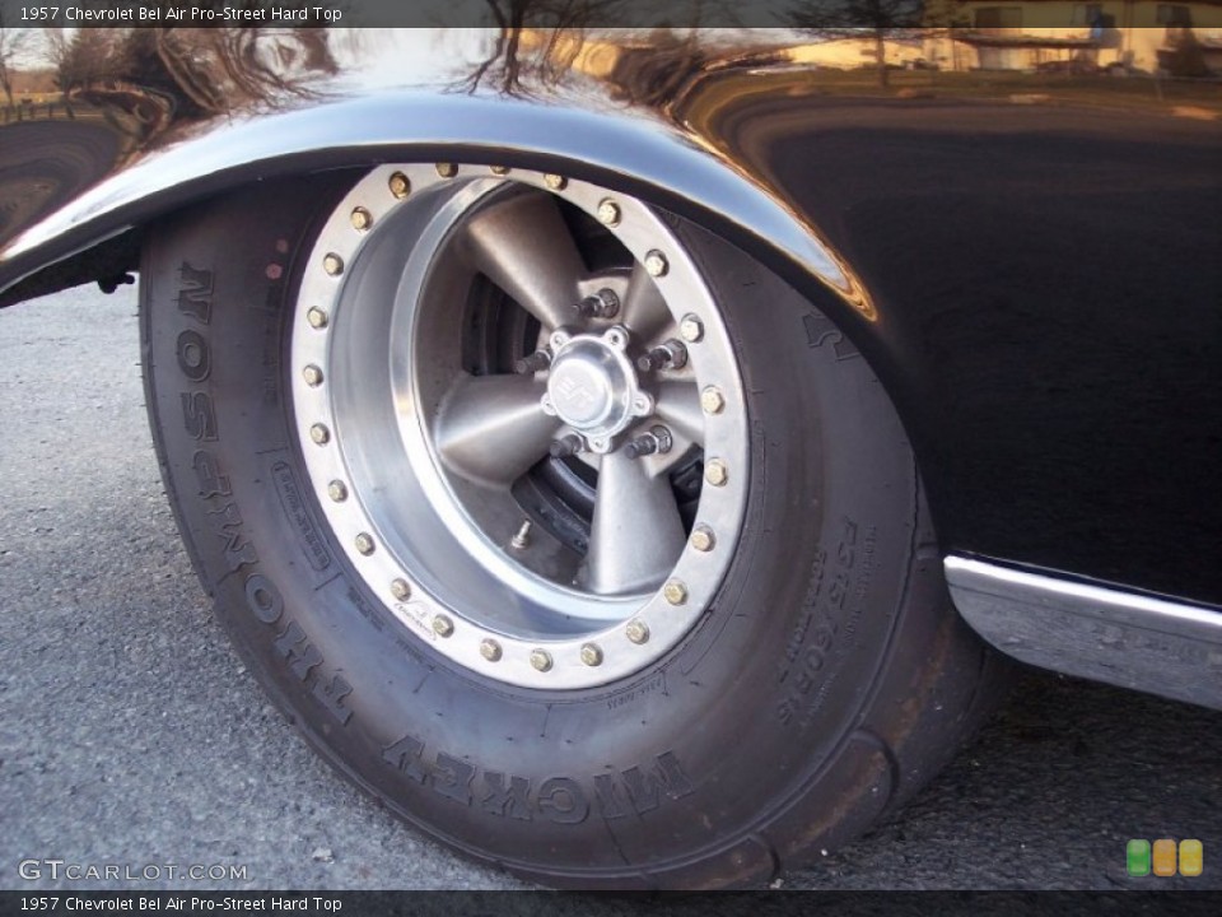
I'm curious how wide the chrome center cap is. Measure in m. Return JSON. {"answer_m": 0.09}
